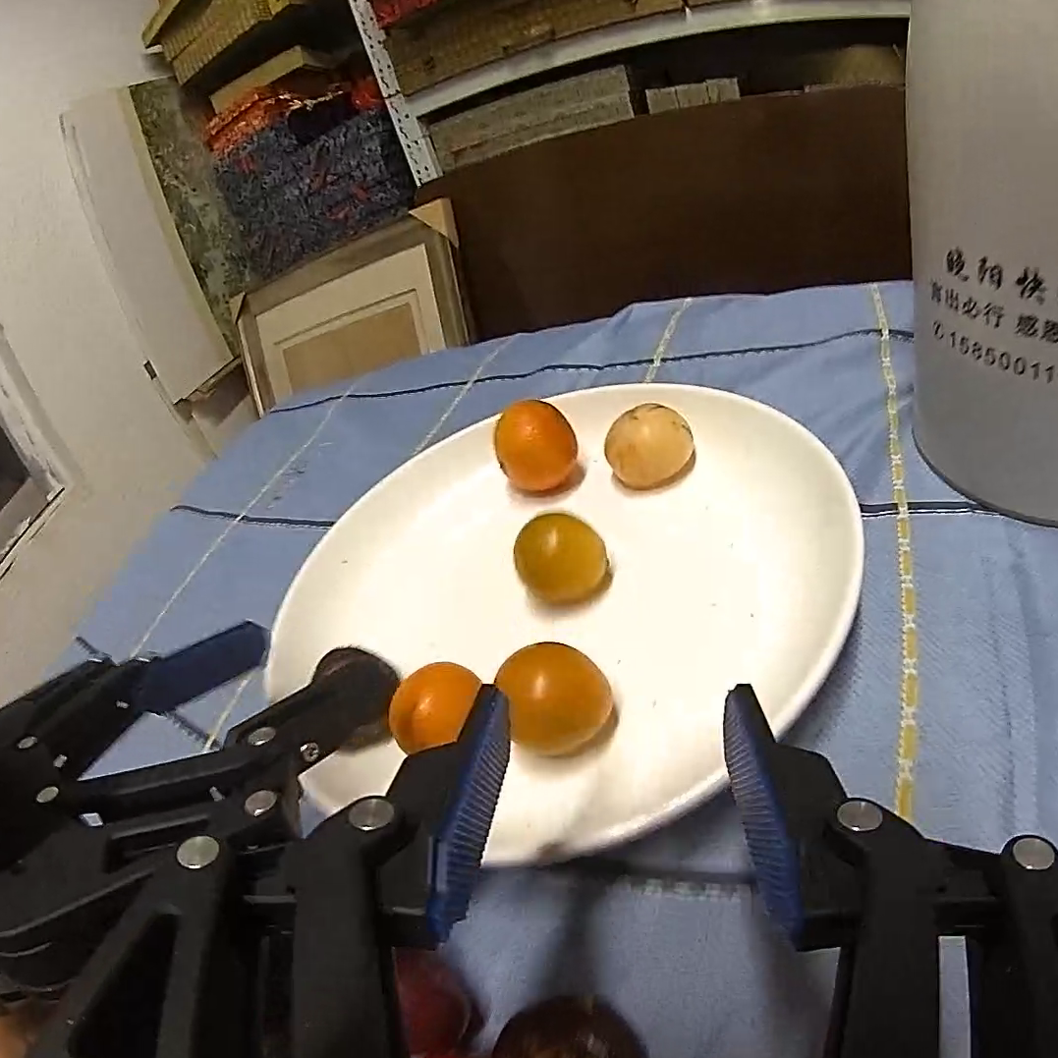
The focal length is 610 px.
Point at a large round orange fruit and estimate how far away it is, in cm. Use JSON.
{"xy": [557, 692], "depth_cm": 18.1}
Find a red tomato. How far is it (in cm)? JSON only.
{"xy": [437, 1011], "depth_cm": 12.3}
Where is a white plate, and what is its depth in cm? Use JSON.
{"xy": [738, 567], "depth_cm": 24.6}
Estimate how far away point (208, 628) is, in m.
0.328
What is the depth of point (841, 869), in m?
0.069
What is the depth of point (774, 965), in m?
0.138
